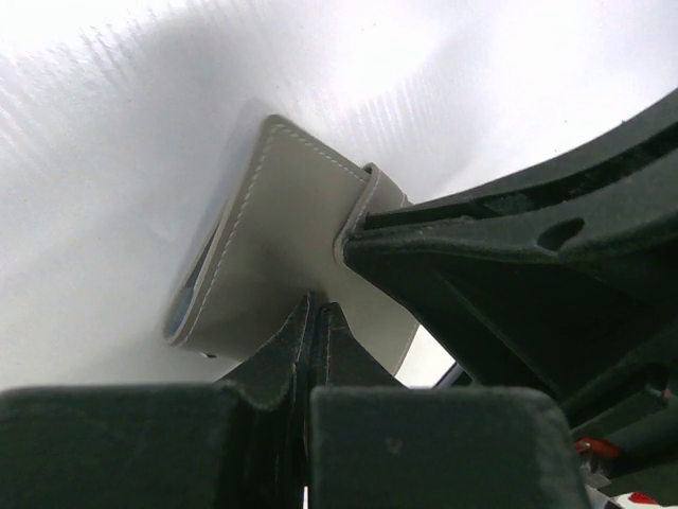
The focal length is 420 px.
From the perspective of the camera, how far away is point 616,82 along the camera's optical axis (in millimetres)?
286

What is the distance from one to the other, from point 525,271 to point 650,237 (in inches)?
1.31

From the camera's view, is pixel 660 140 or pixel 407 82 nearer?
pixel 660 140

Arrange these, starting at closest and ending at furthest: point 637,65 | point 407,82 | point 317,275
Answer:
point 317,275 → point 407,82 → point 637,65

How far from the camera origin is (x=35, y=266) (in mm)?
106

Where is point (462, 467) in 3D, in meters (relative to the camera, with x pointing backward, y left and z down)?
(-0.030, -0.009, 0.015)

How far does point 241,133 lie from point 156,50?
3.2 centimetres

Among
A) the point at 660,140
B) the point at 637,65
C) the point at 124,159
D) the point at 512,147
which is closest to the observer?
the point at 660,140

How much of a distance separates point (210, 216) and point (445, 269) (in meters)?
0.075

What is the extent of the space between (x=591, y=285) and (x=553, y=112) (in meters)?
0.204

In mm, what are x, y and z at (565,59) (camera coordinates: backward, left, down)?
(-238, -130, -116)

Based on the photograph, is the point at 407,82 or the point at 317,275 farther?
the point at 407,82

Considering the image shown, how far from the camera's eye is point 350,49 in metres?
0.148

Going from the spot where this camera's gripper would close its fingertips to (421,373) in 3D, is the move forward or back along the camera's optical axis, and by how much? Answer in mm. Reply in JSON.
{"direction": "forward", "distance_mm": 79}

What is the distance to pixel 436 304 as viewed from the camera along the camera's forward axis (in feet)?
0.416

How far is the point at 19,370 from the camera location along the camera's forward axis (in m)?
0.110

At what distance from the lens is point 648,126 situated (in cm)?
8.4

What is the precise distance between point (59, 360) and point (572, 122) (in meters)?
0.294

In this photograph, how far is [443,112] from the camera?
7.32 inches

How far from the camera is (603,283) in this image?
0.076 meters

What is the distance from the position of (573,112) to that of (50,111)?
275mm

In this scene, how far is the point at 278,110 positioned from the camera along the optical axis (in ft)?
0.450

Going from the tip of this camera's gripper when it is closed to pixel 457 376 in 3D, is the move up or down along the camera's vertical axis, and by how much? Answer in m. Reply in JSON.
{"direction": "down", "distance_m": 0.055}

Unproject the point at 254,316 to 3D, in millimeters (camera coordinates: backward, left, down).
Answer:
(-135, 28, 18)

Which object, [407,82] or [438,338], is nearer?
[438,338]

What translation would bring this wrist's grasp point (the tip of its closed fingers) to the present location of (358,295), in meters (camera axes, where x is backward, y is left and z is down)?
(-0.012, -0.013, -0.005)

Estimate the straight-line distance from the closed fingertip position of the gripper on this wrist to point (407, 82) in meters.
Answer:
0.099
